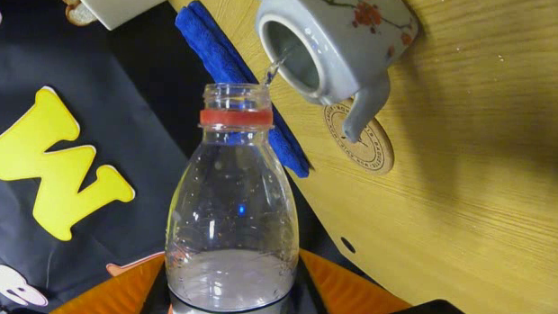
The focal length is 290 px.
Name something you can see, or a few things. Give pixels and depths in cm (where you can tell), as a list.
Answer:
- white flowered teapot (344,33): 10.0 cm
- clear water bottle (232,231)
- round wooden coaster (371,146)

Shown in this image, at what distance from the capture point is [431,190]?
0.22 meters

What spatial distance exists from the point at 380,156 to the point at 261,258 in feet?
0.66

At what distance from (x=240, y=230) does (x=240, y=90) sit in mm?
58

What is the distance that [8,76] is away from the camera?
39.6cm

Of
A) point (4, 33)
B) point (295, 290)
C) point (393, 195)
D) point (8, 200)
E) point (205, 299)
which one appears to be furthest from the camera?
point (8, 200)

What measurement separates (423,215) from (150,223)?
1.818ft

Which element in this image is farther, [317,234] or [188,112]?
[317,234]

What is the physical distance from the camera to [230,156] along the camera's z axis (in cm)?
10.2

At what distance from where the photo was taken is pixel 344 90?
0.11 m

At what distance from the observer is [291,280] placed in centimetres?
11.2

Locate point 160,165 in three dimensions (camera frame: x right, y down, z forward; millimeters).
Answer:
(-241, 24, 554)

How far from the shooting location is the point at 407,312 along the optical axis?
78mm

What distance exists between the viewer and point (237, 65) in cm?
38.8

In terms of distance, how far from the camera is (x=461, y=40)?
110 millimetres

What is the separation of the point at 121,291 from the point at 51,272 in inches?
30.64

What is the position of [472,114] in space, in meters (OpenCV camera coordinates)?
(0.113, -0.025, 0.138)

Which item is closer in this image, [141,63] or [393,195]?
[393,195]
